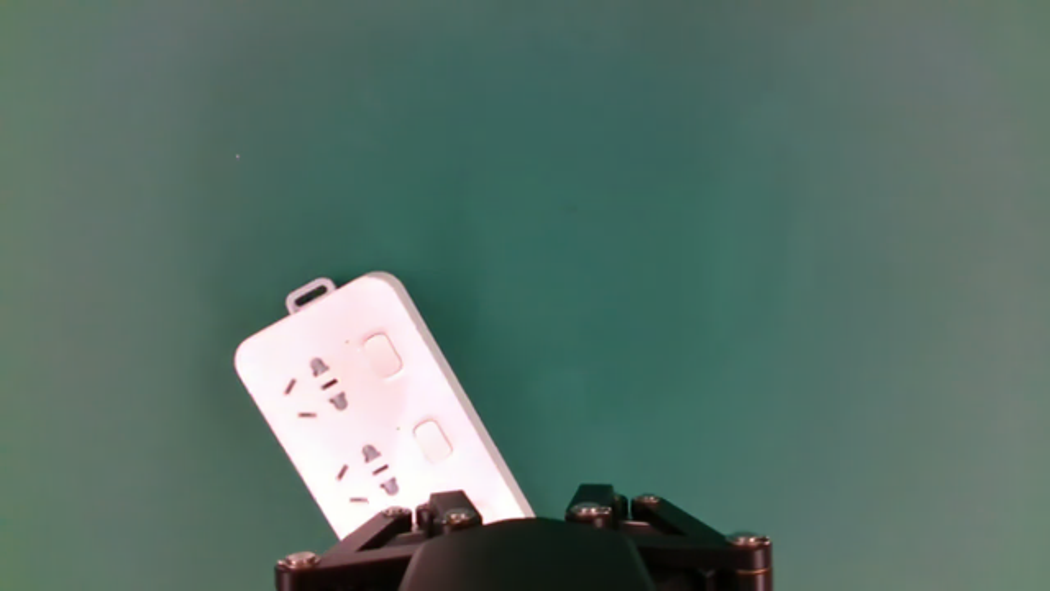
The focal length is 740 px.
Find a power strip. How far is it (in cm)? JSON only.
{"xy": [369, 411], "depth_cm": 31.0}
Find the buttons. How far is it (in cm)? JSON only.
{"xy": [388, 353], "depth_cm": 30.8}
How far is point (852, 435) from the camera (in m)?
0.349
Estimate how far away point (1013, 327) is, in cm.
34.6
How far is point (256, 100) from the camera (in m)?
0.319
